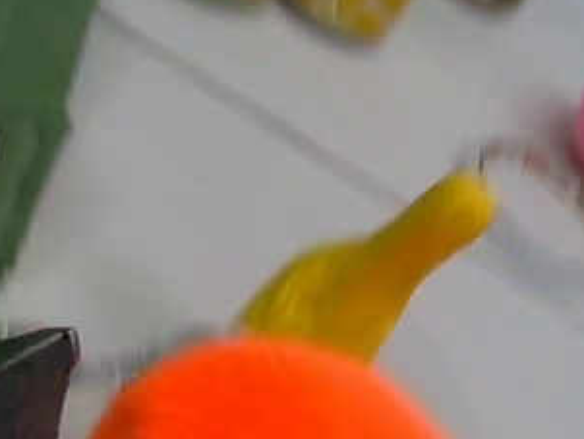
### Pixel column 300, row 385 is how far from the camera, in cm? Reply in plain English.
Estimated at 10.9 cm.

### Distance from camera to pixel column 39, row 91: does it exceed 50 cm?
No.

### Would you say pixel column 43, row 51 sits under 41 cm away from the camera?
Yes.

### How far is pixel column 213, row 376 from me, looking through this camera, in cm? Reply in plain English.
I'd estimate 10.9 cm.

